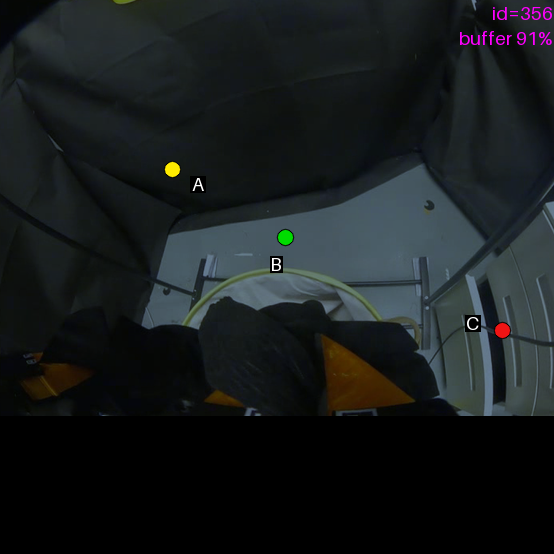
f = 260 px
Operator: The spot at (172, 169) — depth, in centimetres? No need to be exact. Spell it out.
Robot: eighty-eight centimetres
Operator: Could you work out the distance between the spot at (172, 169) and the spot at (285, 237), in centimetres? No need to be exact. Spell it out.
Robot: fifty centimetres
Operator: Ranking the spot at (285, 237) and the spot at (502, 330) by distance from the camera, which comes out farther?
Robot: the spot at (285, 237)
